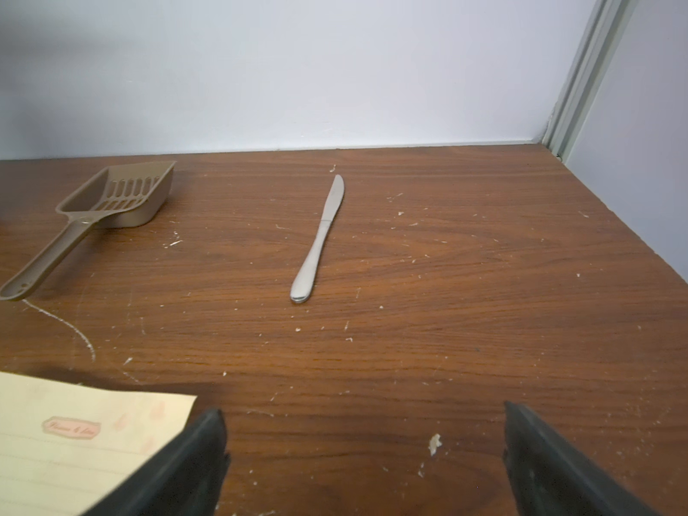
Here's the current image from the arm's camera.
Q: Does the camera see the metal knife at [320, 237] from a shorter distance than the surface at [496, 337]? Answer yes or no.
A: No.
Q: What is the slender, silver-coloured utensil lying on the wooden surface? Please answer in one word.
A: Knife
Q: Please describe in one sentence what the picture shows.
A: A brown slotted scoop, a metal knife and a sheet of cream-coloured lined paper lie on a worn wooden surface, with two dark gripper fingers visible at the lower edge.
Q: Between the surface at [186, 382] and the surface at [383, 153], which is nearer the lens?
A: The surface at [186, 382].
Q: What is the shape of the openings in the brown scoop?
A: Long, narrow slots
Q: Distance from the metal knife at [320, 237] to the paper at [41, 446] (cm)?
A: 25 centimetres.
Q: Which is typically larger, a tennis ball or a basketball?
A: A basketball
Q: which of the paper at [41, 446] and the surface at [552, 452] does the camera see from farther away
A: The paper at [41, 446].
